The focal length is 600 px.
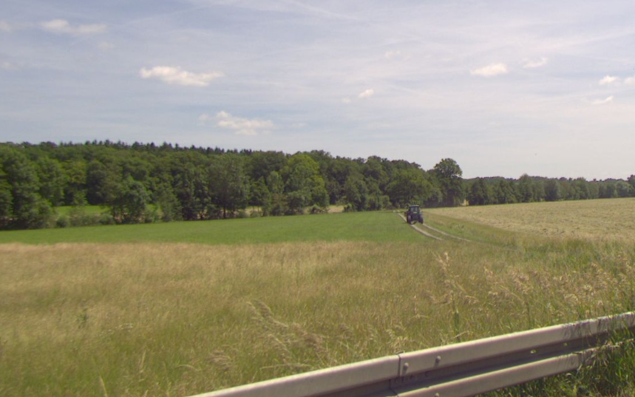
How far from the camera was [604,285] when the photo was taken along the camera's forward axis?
1613 cm

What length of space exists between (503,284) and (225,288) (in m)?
10.6

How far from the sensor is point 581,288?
54.6 ft

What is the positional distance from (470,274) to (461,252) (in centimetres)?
925

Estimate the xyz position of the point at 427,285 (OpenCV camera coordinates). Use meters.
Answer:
(4.14, 3.17, 22.45)

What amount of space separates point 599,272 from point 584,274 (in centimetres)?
71

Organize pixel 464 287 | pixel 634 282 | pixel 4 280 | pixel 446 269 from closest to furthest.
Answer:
pixel 634 282
pixel 464 287
pixel 446 269
pixel 4 280

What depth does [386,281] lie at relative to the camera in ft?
76.8

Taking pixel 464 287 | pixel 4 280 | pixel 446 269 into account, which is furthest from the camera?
pixel 4 280

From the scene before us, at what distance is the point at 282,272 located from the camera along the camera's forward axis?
2863 centimetres

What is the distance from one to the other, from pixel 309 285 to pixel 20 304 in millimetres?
10212

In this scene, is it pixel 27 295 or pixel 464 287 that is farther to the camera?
pixel 27 295

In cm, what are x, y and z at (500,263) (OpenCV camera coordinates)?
(869, 300, 2774)

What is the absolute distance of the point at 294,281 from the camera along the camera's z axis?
82.3ft

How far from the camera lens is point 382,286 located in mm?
21715

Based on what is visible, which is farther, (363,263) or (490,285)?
(363,263)

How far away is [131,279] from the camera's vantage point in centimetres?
2851

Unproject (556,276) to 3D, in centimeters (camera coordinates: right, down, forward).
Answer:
(896, 286, 2160)

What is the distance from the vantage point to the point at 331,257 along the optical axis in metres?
33.7

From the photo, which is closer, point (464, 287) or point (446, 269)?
point (464, 287)

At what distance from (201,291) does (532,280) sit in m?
12.3

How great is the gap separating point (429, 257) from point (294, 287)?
427 inches

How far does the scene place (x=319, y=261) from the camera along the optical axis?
2947 cm
